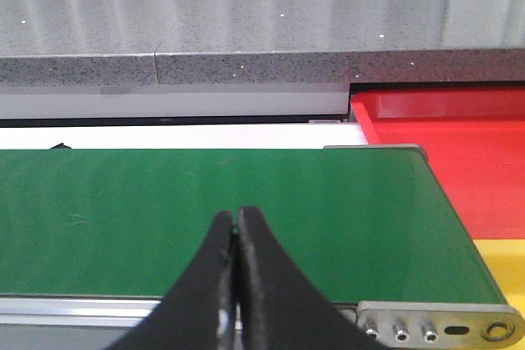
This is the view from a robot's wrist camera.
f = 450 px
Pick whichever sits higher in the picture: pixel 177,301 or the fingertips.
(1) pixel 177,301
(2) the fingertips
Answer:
2
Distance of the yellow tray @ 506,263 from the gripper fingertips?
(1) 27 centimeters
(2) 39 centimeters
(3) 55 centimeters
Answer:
1
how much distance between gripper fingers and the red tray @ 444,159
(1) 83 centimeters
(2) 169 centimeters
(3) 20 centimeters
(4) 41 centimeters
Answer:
4
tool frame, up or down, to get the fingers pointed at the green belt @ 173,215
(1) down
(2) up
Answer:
1
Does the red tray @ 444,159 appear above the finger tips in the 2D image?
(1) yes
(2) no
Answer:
1
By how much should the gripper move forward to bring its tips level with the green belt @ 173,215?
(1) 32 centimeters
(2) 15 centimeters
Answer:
2
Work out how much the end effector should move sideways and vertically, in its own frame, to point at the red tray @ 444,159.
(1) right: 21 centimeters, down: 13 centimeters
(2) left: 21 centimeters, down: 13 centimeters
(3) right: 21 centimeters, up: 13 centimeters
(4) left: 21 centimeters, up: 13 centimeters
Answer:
1
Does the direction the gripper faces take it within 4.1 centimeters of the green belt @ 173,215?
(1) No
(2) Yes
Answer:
1
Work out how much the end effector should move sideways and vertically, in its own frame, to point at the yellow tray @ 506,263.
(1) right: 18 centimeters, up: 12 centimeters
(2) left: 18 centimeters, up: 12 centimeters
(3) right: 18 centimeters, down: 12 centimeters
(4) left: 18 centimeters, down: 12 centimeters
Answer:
3
